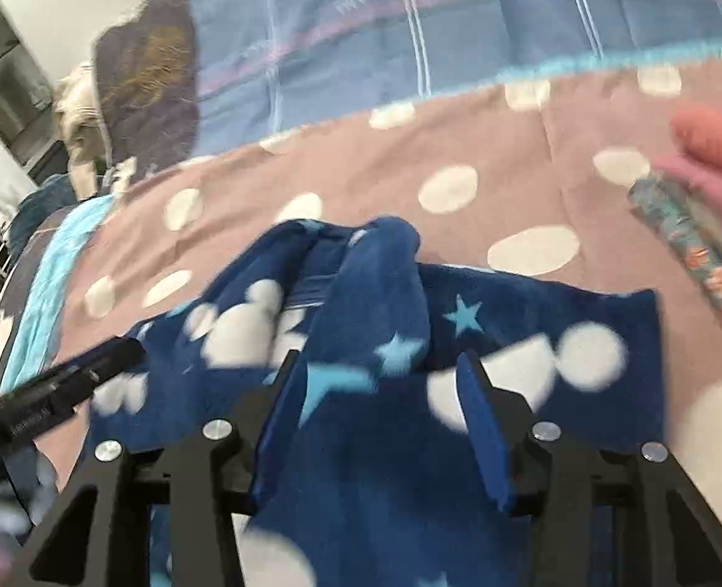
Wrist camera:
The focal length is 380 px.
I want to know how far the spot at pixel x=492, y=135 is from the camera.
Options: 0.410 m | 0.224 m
0.410 m
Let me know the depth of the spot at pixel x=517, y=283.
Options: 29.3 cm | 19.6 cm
19.6 cm
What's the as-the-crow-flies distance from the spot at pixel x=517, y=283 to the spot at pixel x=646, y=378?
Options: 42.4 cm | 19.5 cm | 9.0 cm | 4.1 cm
9.0 cm
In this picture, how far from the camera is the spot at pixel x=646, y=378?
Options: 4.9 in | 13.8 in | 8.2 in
4.9 in
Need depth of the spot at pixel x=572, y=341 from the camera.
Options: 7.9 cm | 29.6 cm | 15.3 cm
15.3 cm
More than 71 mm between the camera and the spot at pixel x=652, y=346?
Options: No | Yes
Yes
